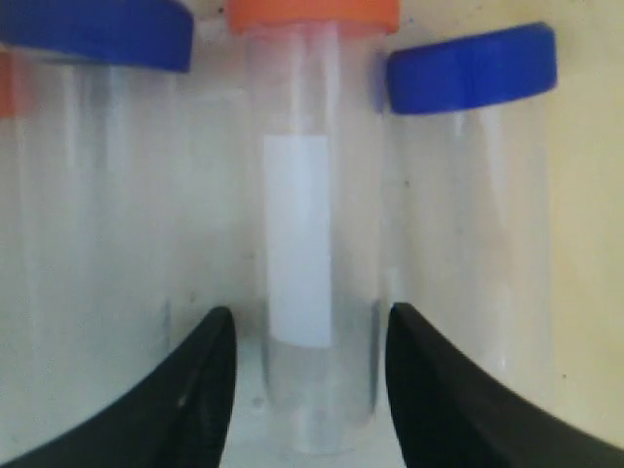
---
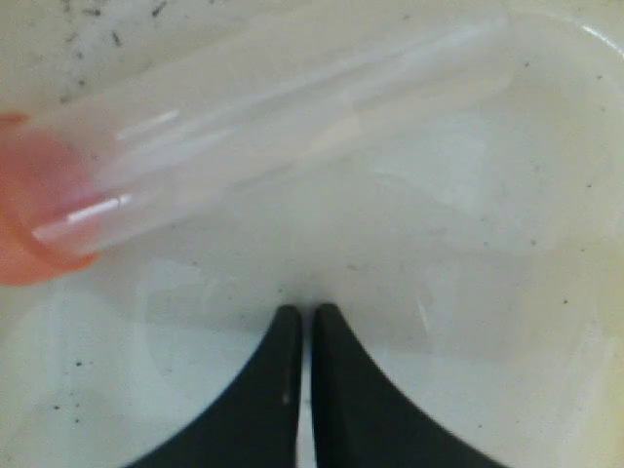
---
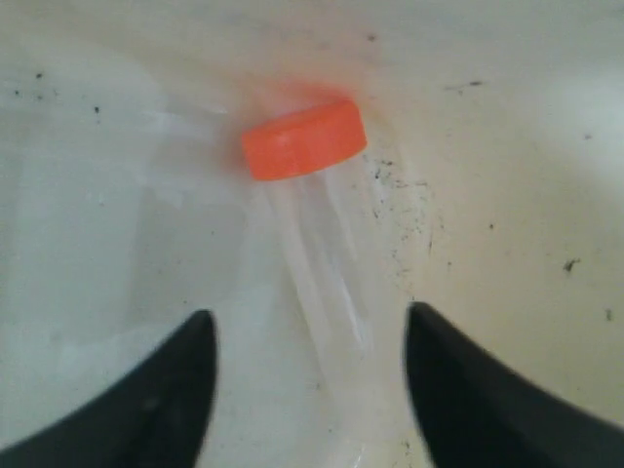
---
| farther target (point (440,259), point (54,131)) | point (440,259) |
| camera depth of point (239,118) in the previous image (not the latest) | 102 mm |
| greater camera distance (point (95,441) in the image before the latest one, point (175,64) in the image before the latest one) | point (95,441) in the image before the latest one |
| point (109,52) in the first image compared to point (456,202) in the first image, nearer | point (109,52) in the first image |
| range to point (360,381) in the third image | 175 mm |
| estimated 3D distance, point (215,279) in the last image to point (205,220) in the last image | 19 mm |
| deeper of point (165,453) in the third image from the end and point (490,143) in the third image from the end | point (490,143) in the third image from the end |
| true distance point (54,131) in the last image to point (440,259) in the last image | 121 mm |
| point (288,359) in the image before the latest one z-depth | 91 mm |
